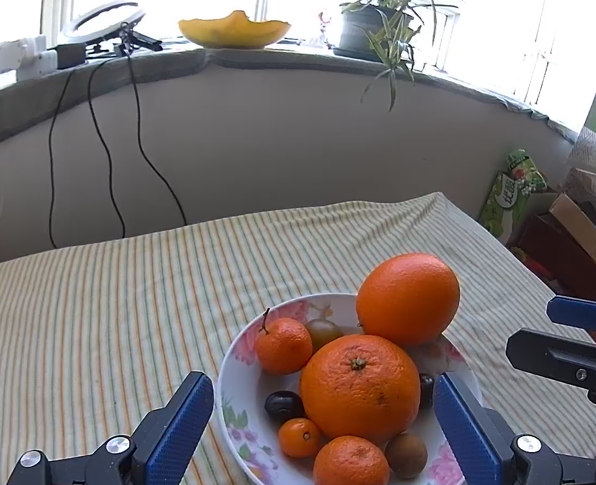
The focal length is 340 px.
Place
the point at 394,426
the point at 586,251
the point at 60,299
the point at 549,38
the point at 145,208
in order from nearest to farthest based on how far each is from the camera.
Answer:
the point at 394,426 < the point at 60,299 < the point at 145,208 < the point at 586,251 < the point at 549,38

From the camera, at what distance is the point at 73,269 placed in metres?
0.30

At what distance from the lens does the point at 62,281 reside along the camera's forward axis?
0.28m

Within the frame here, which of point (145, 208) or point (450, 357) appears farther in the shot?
point (145, 208)

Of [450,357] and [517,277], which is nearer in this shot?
[450,357]

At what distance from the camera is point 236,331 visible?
0.865 ft

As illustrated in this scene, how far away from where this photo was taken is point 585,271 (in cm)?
58.2

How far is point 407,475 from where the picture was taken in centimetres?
15.0

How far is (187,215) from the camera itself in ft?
1.80

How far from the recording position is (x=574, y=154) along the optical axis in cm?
79.9

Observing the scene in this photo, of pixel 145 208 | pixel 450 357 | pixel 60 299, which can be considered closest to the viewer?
pixel 450 357

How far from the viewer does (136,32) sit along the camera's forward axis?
0.52 metres

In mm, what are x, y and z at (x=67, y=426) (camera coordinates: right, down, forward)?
(-167, 120, 169)

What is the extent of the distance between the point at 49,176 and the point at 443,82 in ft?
2.30

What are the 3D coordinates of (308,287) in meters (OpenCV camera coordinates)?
(0.009, 0.042, 0.316)

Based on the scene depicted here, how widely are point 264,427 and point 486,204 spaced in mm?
842

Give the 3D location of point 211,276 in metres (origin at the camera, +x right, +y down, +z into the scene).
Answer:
(-0.083, 0.031, 0.314)

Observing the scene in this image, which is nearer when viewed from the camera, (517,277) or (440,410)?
(440,410)

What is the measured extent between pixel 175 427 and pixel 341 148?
560mm

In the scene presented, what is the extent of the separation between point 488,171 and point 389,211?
49.1 centimetres

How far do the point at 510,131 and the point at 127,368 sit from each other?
0.89m

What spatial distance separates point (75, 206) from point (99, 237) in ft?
0.23

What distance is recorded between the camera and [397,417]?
15.9cm
